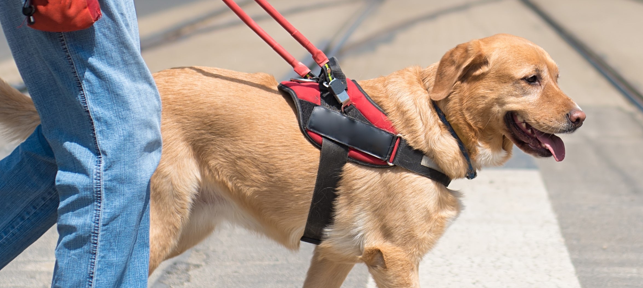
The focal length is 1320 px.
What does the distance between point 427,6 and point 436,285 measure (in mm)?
12955

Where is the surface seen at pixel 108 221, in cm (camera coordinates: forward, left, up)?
(302, 48, -18)

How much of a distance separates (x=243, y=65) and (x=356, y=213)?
24.4 feet

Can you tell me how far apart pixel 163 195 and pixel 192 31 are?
10.5 m

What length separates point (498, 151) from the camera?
11.5 feet

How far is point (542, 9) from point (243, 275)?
12918 millimetres

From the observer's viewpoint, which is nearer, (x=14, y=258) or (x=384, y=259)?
(x=384, y=259)

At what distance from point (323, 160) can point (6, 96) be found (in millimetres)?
804

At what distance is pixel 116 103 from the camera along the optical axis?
2.99 m

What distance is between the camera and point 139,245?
10.3ft

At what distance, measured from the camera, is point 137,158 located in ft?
9.96

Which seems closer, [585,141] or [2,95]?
[2,95]

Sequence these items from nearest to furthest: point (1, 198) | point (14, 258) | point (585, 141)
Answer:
point (1, 198)
point (14, 258)
point (585, 141)

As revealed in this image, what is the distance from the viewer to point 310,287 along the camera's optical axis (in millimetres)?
3618

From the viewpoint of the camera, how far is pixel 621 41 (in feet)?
44.0

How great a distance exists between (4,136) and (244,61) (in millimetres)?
7643

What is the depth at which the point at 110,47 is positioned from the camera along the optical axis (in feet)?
9.76

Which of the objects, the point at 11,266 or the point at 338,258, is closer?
the point at 338,258

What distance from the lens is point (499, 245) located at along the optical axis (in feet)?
17.2

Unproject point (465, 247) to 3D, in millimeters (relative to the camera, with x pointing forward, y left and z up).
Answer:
(5214, -571, -411)

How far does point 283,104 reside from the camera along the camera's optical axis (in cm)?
345

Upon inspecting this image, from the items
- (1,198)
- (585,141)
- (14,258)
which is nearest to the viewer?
(1,198)

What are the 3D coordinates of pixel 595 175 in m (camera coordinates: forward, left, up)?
(6.74, -1.41, -0.16)
